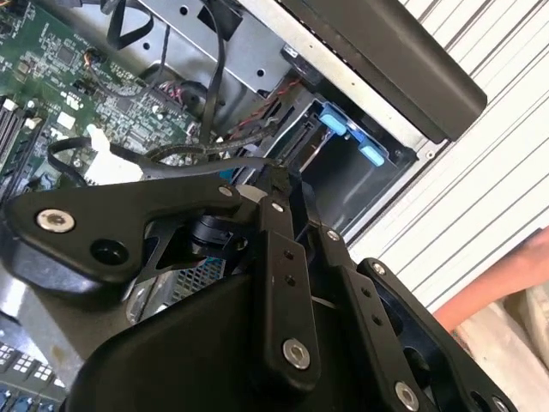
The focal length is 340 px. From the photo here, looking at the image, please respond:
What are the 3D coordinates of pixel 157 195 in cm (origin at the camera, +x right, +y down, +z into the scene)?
(-3.1, -0.3, 9.1)

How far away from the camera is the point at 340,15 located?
0.16m

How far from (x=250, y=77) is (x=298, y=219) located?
136mm

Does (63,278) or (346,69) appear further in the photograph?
(346,69)

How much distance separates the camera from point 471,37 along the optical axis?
12.69 inches

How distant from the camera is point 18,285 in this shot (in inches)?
2.49

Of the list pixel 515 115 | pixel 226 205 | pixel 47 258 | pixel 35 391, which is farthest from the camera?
pixel 515 115

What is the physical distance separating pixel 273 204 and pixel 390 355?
0.06 meters

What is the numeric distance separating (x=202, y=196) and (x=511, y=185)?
0.42 metres

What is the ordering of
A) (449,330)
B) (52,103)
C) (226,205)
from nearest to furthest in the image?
(226,205), (52,103), (449,330)

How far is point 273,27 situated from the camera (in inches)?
6.20

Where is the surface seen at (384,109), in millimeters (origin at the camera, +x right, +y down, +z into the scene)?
(58, -50, 177)

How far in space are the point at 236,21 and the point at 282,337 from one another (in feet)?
0.69

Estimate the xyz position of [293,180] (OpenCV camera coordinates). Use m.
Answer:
(0.009, -0.011, 0.154)

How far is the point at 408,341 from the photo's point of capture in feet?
0.33

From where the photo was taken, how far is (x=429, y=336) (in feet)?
0.31

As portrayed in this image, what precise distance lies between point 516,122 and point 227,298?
1.336 feet

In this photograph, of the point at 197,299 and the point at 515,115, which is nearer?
the point at 197,299

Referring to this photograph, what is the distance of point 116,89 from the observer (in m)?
0.30

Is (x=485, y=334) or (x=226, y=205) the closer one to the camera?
(x=226, y=205)

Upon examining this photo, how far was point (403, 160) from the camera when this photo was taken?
0.20m

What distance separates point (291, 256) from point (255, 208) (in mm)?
31

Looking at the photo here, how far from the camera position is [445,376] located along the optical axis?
0.09m
